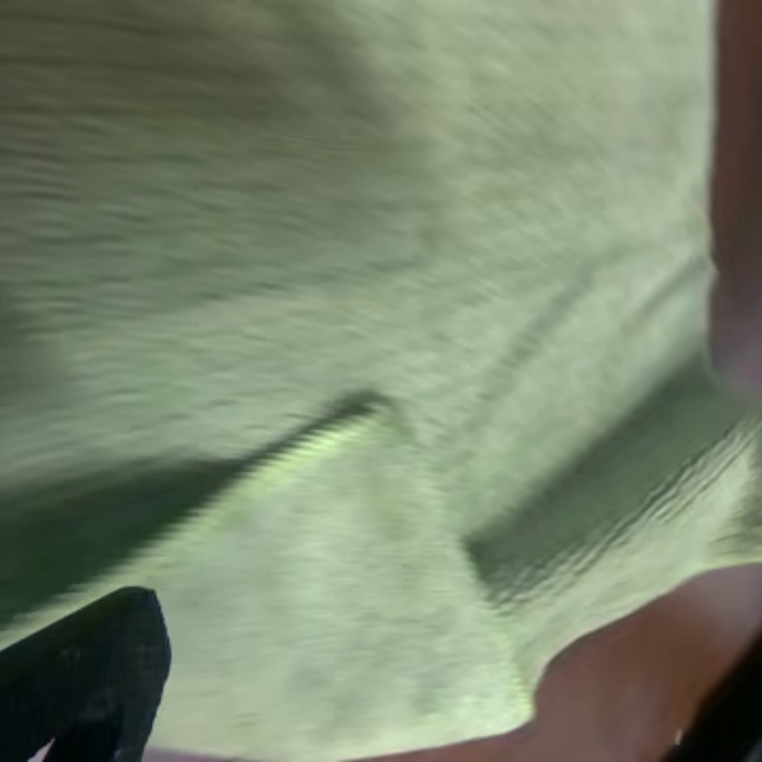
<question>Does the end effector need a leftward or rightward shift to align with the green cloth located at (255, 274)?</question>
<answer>Left</answer>
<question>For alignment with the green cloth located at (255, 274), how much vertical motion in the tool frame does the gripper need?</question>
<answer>27 millimetres up</answer>
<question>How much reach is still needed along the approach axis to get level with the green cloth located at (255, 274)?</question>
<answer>77 millimetres</answer>
